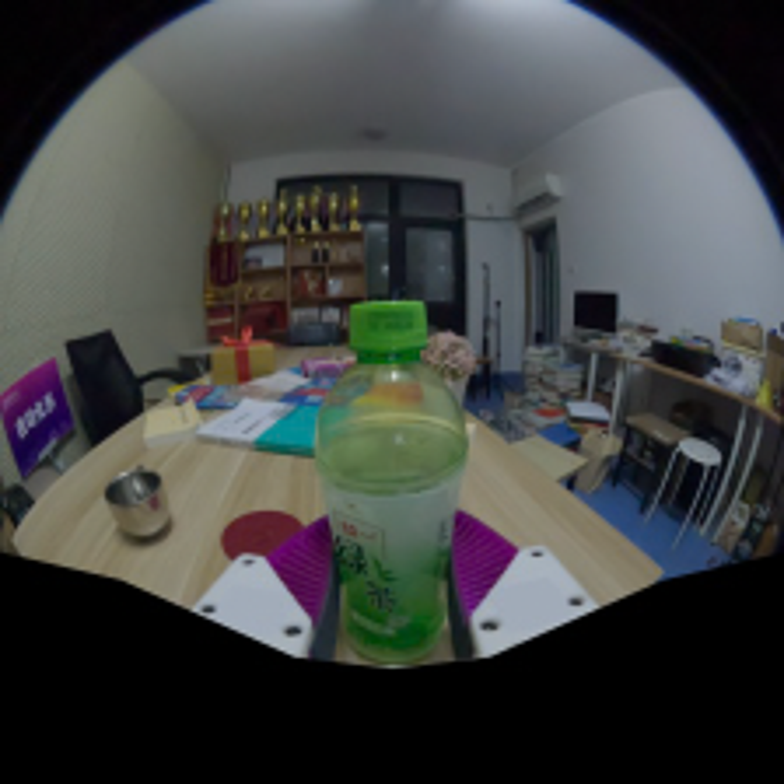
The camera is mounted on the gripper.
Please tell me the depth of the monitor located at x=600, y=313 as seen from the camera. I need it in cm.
Approximately 203.1 cm.

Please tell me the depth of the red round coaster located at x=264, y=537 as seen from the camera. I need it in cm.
Approximately 25.0 cm.

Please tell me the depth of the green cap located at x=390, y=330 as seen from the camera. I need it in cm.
Approximately 9.6 cm.

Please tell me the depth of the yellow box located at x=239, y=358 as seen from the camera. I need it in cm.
Approximately 80.4 cm.

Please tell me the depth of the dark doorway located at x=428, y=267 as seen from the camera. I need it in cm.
Approximately 337.1 cm.

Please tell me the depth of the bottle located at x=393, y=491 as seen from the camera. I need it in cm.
Approximately 8.7 cm.

